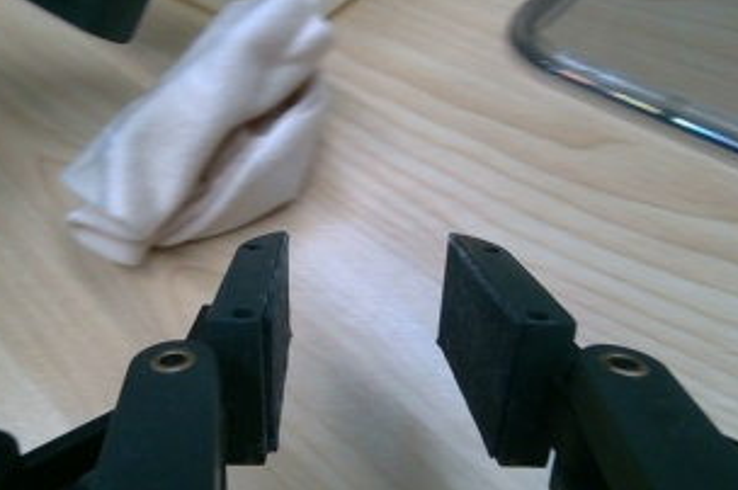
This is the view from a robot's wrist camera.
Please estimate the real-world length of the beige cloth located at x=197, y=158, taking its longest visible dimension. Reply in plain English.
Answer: Somewhere around 9.1 centimetres.
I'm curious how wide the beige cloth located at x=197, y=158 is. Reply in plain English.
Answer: Maybe 4.7 centimetres.
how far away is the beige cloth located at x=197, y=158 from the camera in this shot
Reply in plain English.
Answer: 14.2 centimetres from the camera.
